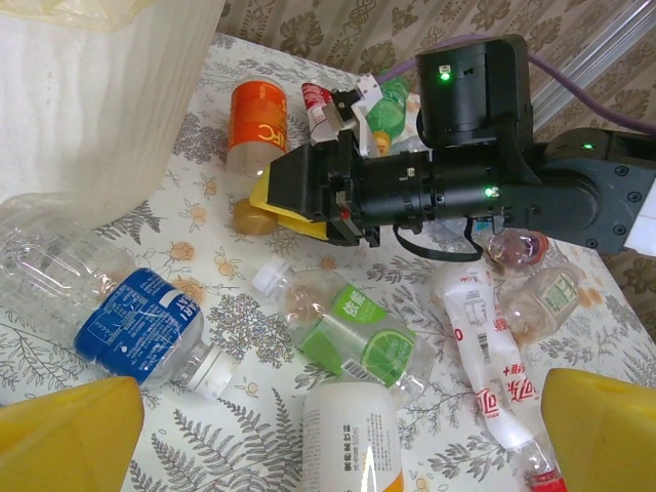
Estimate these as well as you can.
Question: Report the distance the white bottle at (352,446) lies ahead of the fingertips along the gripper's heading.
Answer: Close to 3.8 inches.

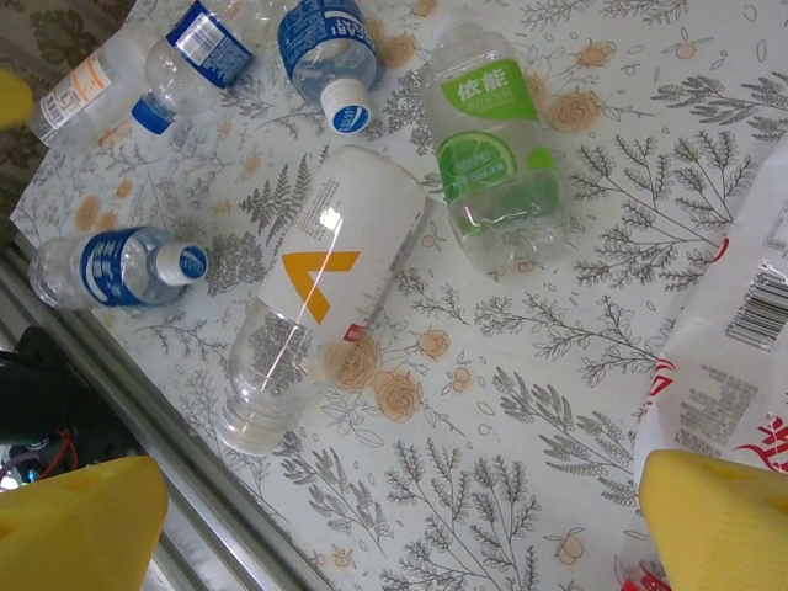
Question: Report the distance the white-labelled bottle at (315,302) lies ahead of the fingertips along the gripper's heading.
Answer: Close to 6.4 inches.

